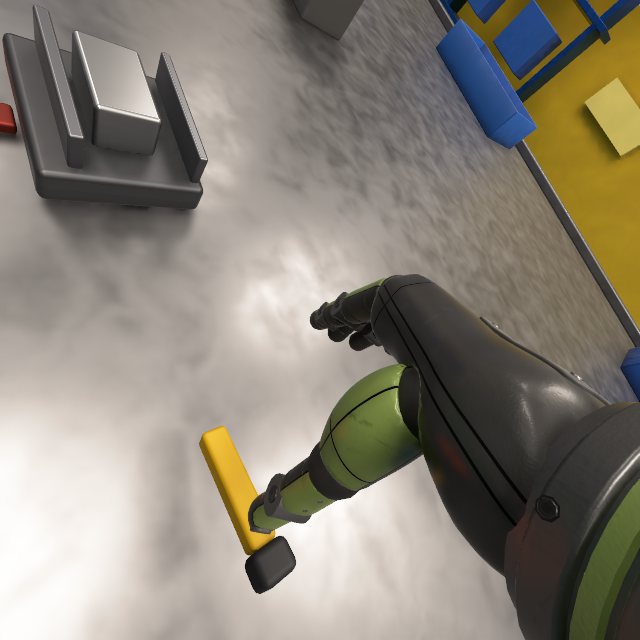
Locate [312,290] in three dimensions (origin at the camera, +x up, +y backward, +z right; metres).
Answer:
(0.045, -0.493, -0.011)

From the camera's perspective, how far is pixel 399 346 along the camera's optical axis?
109mm

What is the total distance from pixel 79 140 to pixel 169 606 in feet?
1.32

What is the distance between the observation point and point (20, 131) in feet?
1.10

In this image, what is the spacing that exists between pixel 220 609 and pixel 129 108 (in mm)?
468

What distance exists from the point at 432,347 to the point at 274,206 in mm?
474

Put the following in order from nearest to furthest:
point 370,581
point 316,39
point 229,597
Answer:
point 229,597
point 370,581
point 316,39

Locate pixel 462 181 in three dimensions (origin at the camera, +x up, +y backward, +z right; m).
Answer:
(0.477, -1.116, 0.491)

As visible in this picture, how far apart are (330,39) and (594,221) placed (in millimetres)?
3983

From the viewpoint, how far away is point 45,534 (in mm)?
237

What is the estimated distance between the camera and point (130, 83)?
1.081 feet

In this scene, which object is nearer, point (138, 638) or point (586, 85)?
point (138, 638)

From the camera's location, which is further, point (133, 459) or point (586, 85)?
point (586, 85)

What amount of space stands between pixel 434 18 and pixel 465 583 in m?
2.85

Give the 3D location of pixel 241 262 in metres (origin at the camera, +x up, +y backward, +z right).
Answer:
(0.077, -0.436, -0.106)

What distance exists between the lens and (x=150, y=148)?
1.173ft

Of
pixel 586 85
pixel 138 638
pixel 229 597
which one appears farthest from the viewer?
pixel 586 85

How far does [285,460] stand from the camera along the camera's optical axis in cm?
36.4

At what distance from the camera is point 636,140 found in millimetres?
3187

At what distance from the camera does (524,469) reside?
63 millimetres

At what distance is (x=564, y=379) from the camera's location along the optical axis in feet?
0.24

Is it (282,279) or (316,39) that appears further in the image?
(316,39)

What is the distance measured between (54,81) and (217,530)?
1.431ft
